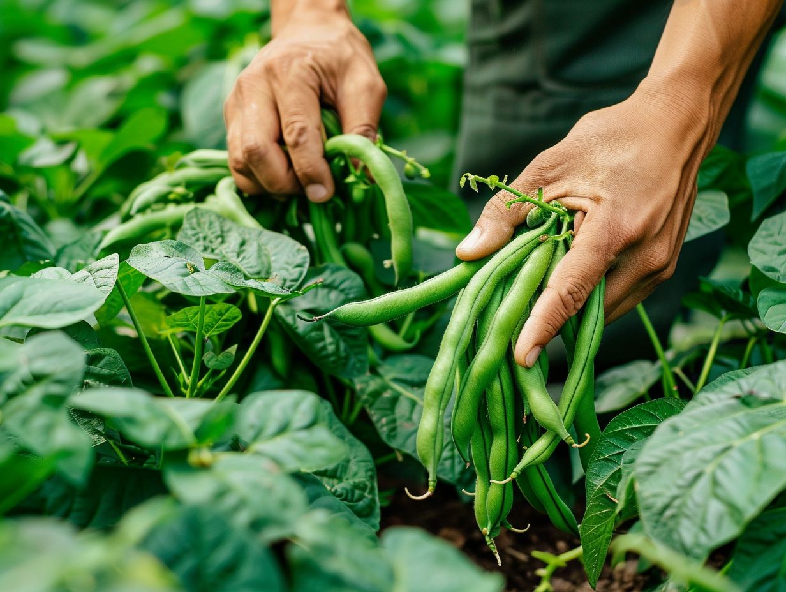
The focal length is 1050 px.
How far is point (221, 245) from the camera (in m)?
0.681
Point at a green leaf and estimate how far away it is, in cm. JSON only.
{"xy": [610, 476], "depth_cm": 57.7}
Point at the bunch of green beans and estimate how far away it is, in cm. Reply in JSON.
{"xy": [494, 375], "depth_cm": 57.5}
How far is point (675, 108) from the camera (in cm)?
63.4
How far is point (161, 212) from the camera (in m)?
0.755
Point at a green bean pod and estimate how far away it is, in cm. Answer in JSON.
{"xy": [463, 340], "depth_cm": 57.7}
